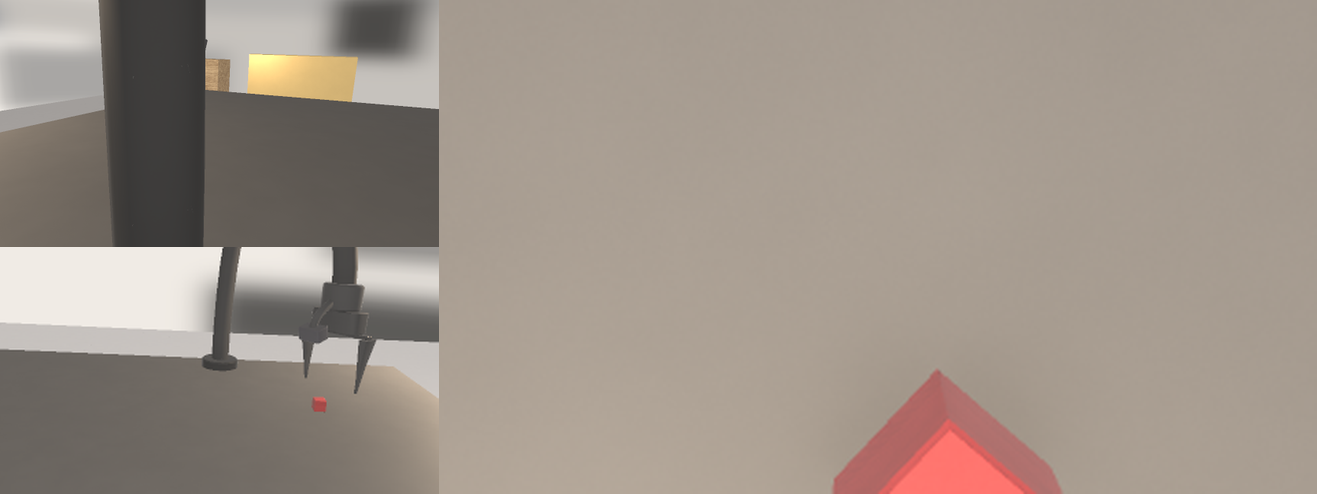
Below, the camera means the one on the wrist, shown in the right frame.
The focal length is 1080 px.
### Distance of pixel (1065,246) from the lens, in mm?
148 mm.

### Distance of pixel (467,143) from the lens, in mm?
144 mm.

### Distance of pixel (1233,22) from the lens, in mm?
143 mm.

### Distance of pixel (478,378) from the lens, in mm?
150 mm.

### Distance of pixel (965,167) from the lens, in mm?
146 mm.

### Distance of pixel (1054,257) from the lens, in mm?
149 mm.

### How far are pixel (467,143) and pixel (478,378) from each other, in mm?
33 mm.

